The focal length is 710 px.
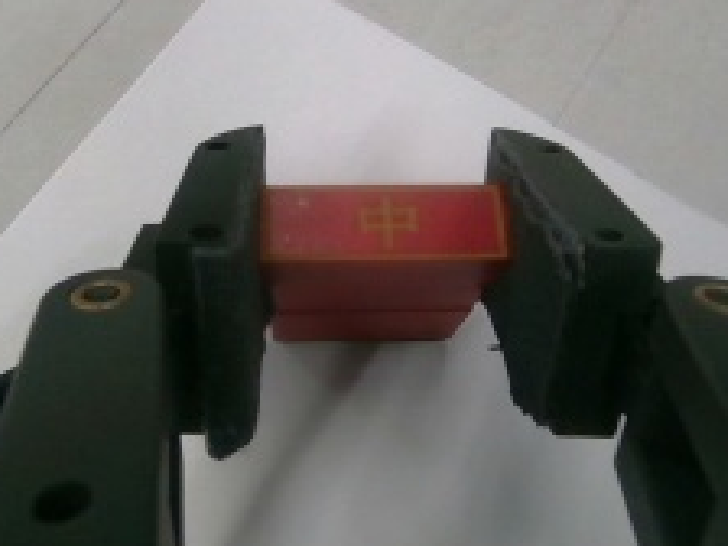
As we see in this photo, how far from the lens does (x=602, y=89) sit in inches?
5.84

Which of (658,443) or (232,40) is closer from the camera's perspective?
(658,443)

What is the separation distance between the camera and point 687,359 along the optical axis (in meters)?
0.072

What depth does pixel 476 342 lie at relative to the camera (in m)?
0.130

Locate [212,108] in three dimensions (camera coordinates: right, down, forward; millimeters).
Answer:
(-31, -33, 141)

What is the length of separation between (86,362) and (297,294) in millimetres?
43

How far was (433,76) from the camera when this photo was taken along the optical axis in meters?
0.146

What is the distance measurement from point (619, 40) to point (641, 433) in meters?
0.100

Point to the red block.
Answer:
(385, 258)

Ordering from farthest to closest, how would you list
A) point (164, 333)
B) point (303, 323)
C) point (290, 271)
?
1. point (303, 323)
2. point (290, 271)
3. point (164, 333)

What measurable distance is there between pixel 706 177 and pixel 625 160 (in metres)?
0.016

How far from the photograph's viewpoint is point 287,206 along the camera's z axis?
0.101 meters

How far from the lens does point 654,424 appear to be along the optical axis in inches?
3.16

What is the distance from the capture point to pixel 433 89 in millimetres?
145

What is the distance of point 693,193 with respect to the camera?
0.467 ft

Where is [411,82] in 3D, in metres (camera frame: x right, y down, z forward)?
(0.009, -0.039, 0.145)

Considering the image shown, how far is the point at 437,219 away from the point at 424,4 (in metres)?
0.070

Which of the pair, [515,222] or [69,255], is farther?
[69,255]
